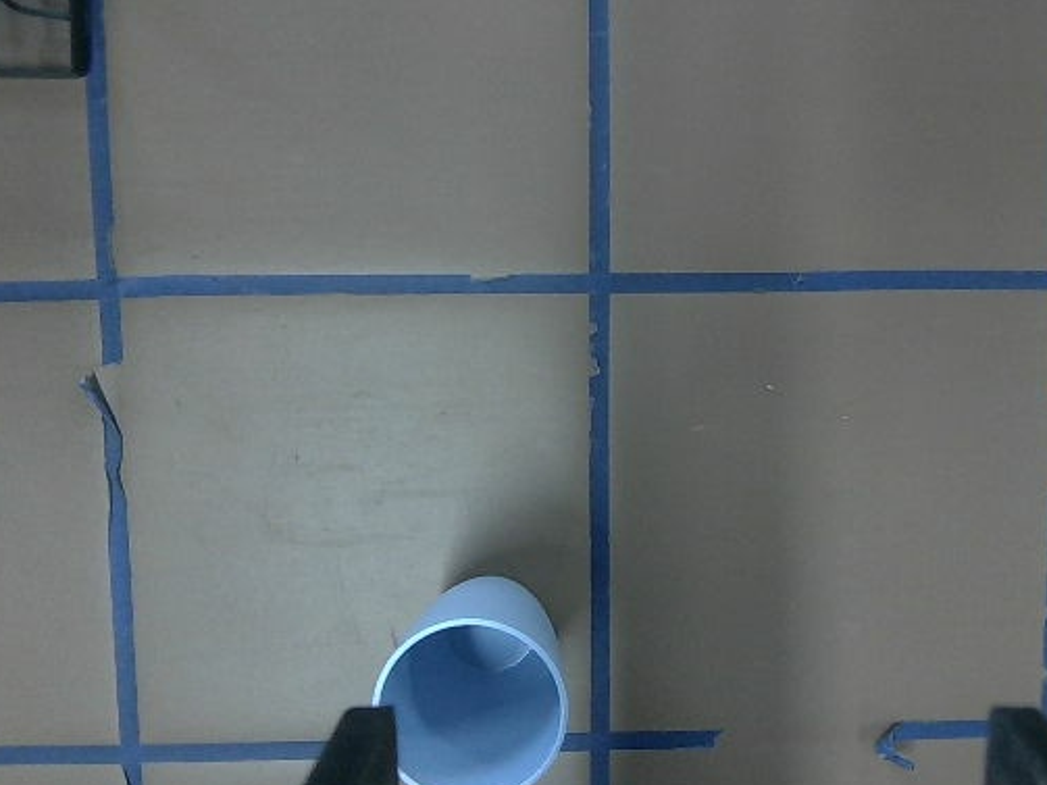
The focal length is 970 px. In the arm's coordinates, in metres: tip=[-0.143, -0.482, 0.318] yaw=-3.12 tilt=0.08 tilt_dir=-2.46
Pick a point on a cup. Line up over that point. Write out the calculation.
Cup: pixel (471, 684)
Going straight down, the gripper lands at: (598, 456)
Error right in the picture: about -0.067 m
Error up in the picture: about -0.112 m
Picture right, in the arm's axes = (cos(yaw), sin(yaw)) = (cos(-3.12), sin(-3.12)) = (-1.000, -0.022)
Picture up, in the arm's axes = (-sin(yaw), cos(yaw)) = (0.022, -1.000)
Move = error right * picture right + error up * picture up = -0.067 * (-1.000, -0.022) + (-0.112) * (0.022, -1.000) = (0.065, 0.113) m
New position = tip + move = (-0.143, -0.482) + (0.065, 0.113) = (-0.078, -0.369) m
Distance to move = sqrt(0.065^2 + 0.113^2) = 0.130 m
Lined up before the move (within 0.02 m)? 0.130 >= 0.02, so no
